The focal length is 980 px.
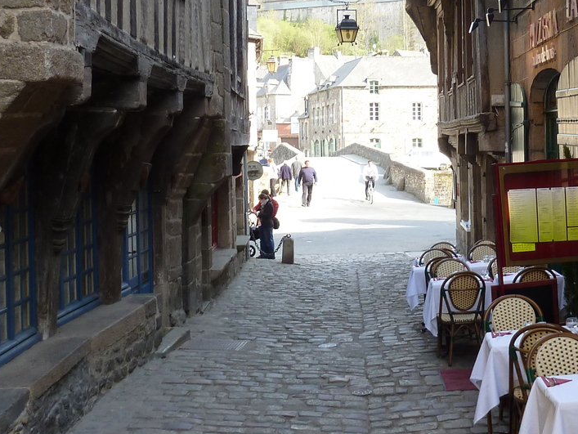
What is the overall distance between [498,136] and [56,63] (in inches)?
365

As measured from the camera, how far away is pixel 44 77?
16.4ft

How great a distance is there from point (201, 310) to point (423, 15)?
11462 mm

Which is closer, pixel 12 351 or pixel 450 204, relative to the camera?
pixel 12 351

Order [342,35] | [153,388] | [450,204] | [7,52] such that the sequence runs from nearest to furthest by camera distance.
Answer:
[7,52]
[153,388]
[342,35]
[450,204]

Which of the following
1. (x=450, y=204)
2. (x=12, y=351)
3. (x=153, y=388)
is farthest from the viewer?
(x=450, y=204)

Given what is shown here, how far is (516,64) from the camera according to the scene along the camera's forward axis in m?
12.5

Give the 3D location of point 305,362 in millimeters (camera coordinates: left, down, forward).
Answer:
(-161, 1355, 9228)

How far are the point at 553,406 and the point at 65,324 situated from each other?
4253mm

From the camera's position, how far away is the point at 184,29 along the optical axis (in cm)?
890

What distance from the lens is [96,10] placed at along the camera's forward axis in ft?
19.7

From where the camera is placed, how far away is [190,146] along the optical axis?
10.7 meters

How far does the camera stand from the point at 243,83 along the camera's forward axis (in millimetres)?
16829

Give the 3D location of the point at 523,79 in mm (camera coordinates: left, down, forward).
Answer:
(-2940, -1721, 12018)

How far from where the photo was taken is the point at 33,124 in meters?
5.31

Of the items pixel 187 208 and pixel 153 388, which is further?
pixel 187 208

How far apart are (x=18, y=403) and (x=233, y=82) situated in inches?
369

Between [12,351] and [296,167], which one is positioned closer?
[12,351]

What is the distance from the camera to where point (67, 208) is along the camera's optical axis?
7.19 meters

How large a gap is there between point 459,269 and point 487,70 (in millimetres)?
3936

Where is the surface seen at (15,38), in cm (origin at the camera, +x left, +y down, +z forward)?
(136, -90, 500)

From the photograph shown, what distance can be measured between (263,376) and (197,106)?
3084 mm

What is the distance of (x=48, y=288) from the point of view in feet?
23.9
